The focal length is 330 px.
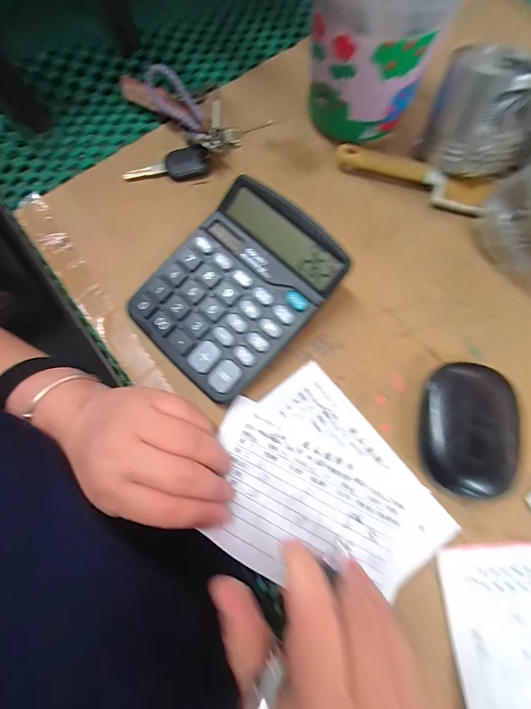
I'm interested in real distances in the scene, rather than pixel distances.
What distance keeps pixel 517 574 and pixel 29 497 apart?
0.314m

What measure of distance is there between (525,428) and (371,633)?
0.575 feet

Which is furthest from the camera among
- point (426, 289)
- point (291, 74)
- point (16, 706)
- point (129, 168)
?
point (291, 74)

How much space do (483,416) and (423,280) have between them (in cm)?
11.9

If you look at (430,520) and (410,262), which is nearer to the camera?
(430,520)

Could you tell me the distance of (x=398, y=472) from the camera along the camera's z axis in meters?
0.231

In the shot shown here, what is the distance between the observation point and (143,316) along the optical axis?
0.834 feet

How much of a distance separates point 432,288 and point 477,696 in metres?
0.268

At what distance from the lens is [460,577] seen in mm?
214

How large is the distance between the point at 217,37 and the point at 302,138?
0.167 metres

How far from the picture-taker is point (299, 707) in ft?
0.444

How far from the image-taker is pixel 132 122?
1.102 feet

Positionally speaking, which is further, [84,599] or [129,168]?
[129,168]

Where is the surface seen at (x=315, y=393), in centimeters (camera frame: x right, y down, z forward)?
(3.8, 3.0, 25.0)

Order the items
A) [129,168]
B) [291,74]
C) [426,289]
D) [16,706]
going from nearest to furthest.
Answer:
[16,706], [426,289], [129,168], [291,74]

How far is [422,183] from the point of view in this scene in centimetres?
29.5

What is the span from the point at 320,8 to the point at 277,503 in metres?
0.357

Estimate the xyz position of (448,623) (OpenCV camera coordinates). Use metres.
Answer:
(0.115, 0.169, 0.206)

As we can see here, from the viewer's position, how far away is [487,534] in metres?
0.219

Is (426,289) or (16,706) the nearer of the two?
(16,706)

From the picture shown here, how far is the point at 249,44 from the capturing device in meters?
0.356

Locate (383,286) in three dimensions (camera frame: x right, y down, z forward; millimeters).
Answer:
(98, -56, 273)

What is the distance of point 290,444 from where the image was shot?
23.9 cm
